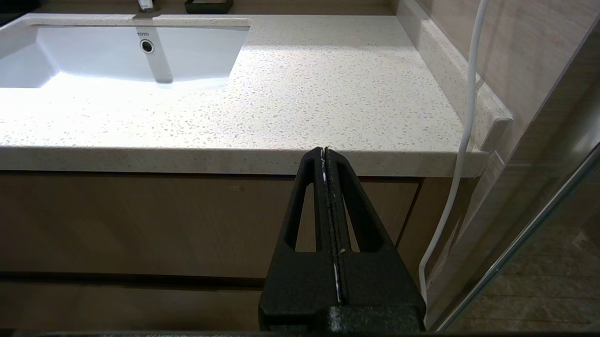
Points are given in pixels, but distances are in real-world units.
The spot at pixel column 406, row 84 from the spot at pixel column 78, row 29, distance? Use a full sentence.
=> A string stretched from the spot at pixel column 406, row 84 to the spot at pixel column 78, row 29 would measure 697mm.
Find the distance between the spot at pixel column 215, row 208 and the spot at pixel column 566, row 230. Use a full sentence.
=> The segment joining the spot at pixel column 215, row 208 and the spot at pixel column 566, row 230 has a length of 417mm.
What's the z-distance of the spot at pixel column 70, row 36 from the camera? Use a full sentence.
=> The photo places the spot at pixel column 70, row 36 at a depth of 658mm.
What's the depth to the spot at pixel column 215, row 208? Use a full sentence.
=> The photo places the spot at pixel column 215, row 208 at a depth of 416mm.
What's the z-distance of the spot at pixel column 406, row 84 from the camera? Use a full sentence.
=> The camera's distance to the spot at pixel column 406, row 84 comes out to 423mm.
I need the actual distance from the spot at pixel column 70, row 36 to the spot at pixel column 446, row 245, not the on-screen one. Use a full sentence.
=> Measured in 3D, the distance from the spot at pixel column 70, row 36 to the spot at pixel column 446, row 245 is 854mm.
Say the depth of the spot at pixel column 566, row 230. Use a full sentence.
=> Looking through the camera, the spot at pixel column 566, row 230 is about 324mm away.
